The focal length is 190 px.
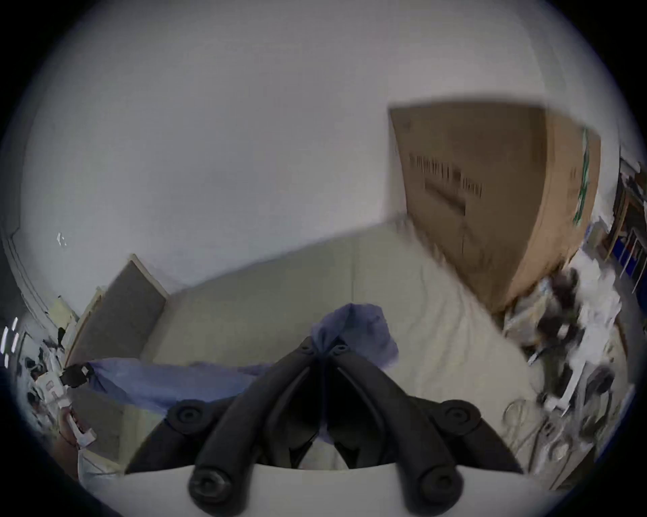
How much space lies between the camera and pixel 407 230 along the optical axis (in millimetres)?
712

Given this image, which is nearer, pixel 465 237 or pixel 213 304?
pixel 465 237

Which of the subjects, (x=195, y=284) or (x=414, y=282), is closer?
(x=414, y=282)

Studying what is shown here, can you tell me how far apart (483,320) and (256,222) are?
86.2 cm

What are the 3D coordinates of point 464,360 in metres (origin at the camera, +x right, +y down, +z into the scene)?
(0.307, 0.220, 0.302)

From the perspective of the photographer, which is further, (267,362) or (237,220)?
(237,220)

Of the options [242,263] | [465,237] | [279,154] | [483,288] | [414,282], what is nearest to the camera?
[483,288]

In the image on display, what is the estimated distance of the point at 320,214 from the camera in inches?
31.03

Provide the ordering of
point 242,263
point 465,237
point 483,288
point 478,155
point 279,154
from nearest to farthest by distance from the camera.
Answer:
point 478,155 < point 483,288 < point 465,237 < point 279,154 < point 242,263

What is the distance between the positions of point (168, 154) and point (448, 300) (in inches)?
43.47

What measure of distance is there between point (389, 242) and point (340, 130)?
0.454 m

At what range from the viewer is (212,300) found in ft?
2.494

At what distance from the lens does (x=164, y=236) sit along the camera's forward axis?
749mm

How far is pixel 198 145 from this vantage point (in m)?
0.544

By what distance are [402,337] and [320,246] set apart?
0.509 m

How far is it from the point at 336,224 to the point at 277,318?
1.539ft

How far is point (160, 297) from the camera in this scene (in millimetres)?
914

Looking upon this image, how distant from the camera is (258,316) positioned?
604 mm

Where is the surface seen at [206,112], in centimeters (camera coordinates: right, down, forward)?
(-42.8, -53.4, 47.3)

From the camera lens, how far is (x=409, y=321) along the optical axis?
0.430m

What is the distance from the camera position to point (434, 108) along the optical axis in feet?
1.051

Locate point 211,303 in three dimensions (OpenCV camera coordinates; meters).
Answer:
(-0.497, 0.198, 0.745)

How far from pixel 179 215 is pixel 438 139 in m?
1.018
